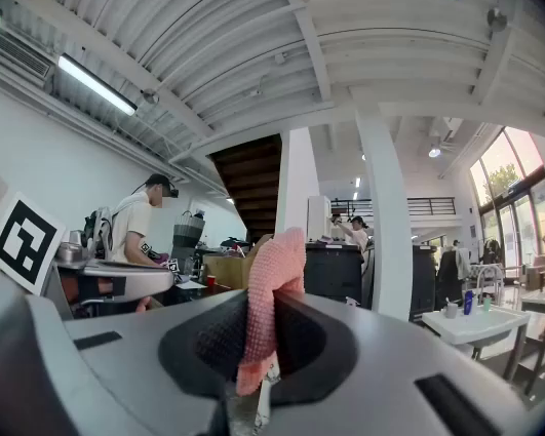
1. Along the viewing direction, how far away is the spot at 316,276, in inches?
48.2
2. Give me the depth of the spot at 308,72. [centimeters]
117.8
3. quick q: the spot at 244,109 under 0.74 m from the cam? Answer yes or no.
no
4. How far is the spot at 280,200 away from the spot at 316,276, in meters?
0.774
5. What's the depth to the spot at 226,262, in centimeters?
130.1
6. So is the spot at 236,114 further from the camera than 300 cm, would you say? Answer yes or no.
no
